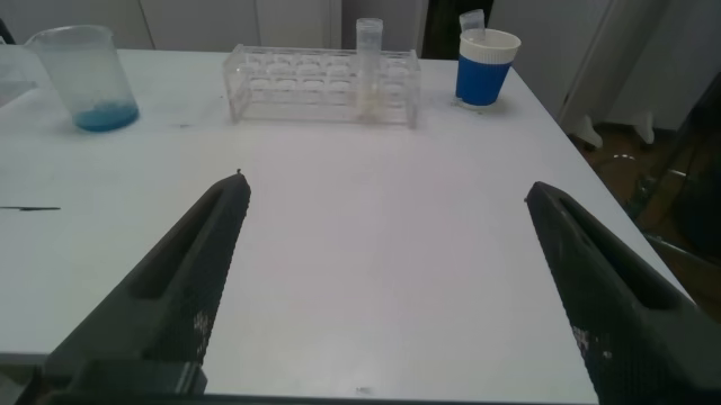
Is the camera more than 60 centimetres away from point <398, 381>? no
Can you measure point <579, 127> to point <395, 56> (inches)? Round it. approx. 63 inches
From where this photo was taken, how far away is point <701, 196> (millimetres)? approx. 1278 millimetres
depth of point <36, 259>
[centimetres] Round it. approx. 30 centimetres
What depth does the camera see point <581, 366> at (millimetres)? approx. 250 millimetres
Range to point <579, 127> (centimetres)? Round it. approx. 171 centimetres
